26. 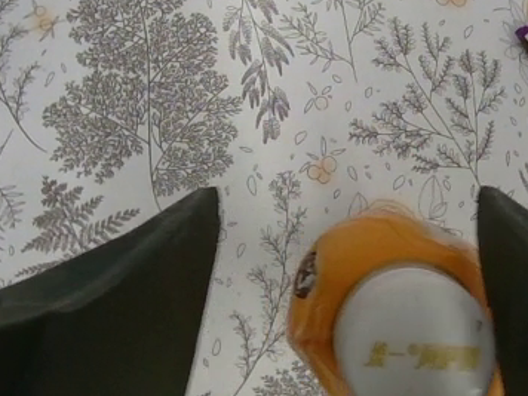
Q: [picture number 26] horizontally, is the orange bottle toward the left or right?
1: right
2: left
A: 1
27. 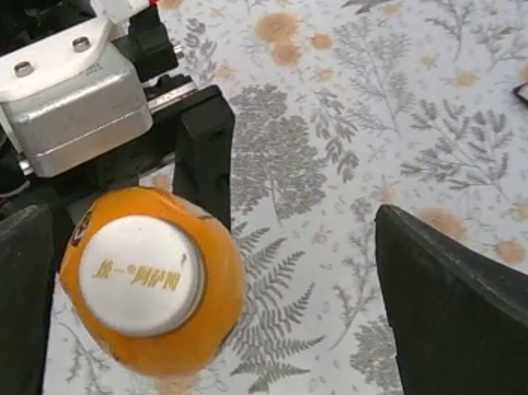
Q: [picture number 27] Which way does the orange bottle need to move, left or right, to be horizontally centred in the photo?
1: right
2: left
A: 1
